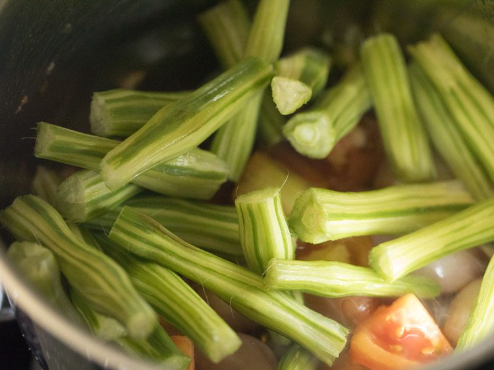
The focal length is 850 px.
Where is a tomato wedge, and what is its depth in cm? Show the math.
Position in the image: (398, 337)
Opposite edges: (350, 346), (439, 329)
Apparent span = √((439 − 350)² + (346 − 329)²) = 91 px
True span ≈ 2.9 cm
Distance = focal length × true span ÷ apparent span = 850 × 2.9 ÷ 91 = 27.1 cm
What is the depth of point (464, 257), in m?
0.29
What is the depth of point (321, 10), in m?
0.33
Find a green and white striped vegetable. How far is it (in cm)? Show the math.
Position in the image: (232, 286)
Opposite edges: (117, 220), (342, 347)
Apparent span = √((342 − 117)² + (347 − 220)²) = 258 px
True span ≈ 8.0 cm
Distance = focal length × true span ÷ apparent span = 850 × 8.0 ÷ 258 = 26.4 cm
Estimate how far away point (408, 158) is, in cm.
31.1
